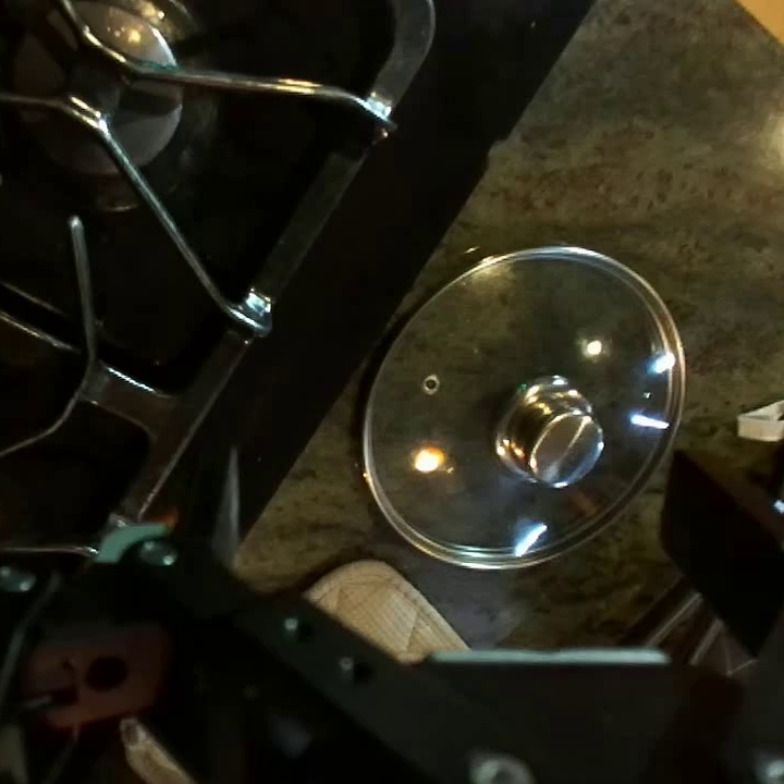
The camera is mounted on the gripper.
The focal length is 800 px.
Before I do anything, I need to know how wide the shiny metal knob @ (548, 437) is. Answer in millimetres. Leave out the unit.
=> 54
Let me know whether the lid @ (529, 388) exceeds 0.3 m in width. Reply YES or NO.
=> NO
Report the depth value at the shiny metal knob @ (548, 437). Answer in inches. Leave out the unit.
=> 16.1
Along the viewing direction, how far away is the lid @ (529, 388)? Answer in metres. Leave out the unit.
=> 0.434
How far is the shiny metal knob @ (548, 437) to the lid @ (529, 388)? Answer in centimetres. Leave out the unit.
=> 3.7
